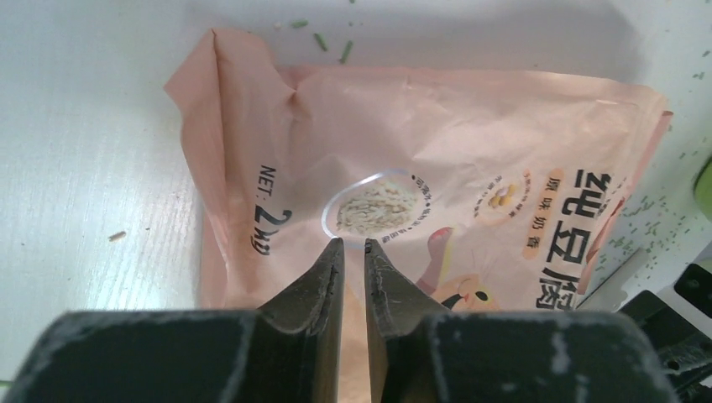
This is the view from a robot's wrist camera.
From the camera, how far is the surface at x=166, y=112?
13.3 cm

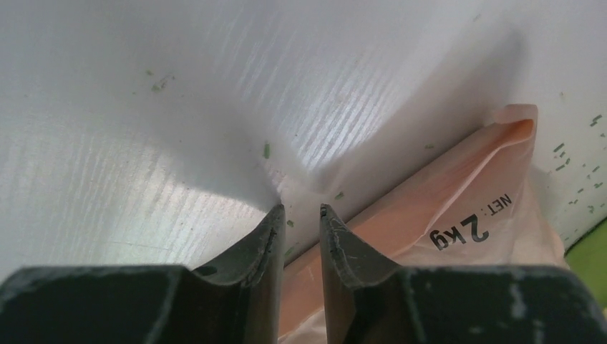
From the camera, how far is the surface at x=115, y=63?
8.5 cm

